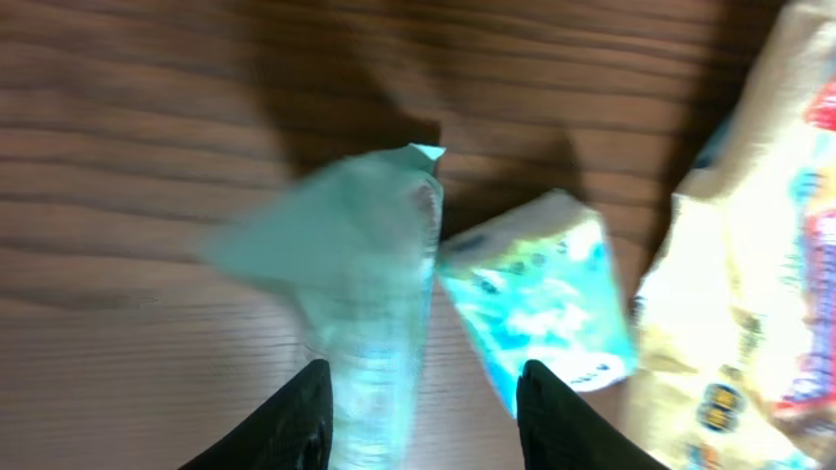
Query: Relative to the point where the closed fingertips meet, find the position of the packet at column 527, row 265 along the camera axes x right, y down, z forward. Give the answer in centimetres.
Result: [3.3, -2.5, 3.3]
